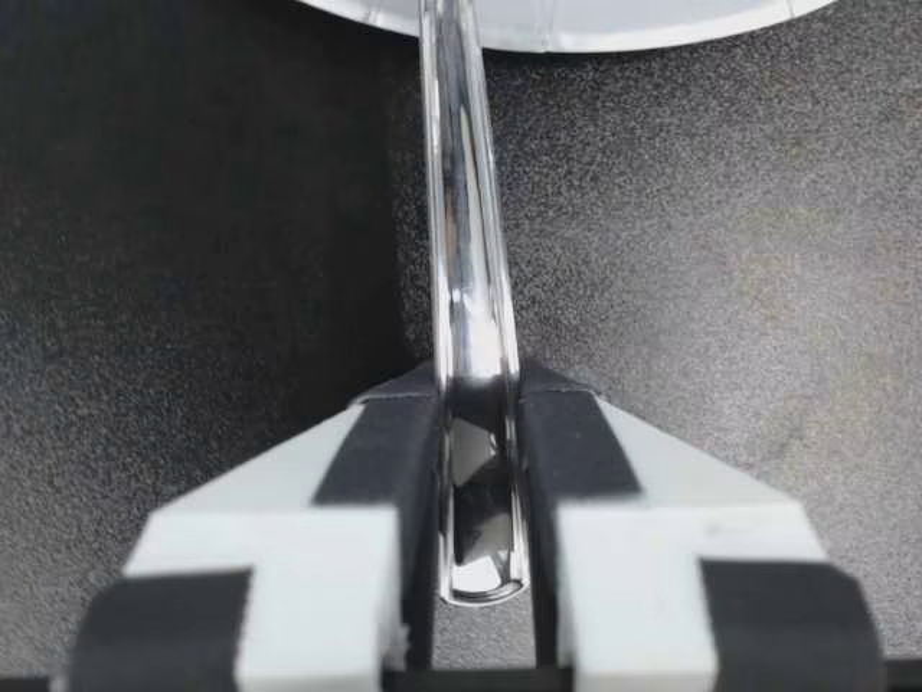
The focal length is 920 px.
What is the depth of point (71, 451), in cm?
16.8
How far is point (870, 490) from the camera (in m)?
0.19
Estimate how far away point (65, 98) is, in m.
0.16
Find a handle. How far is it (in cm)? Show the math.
Pixel: (461, 245)
Edge pixels: (433, 303), (512, 300)
Apparent size = sqrt((512 - 433)^2 + (303 - 300)^2) = 79 px
True size ≈ 1.1 cm
Depth = focal length * true size / apparent size = 920 * 1.1 / 79 = 12.8 cm
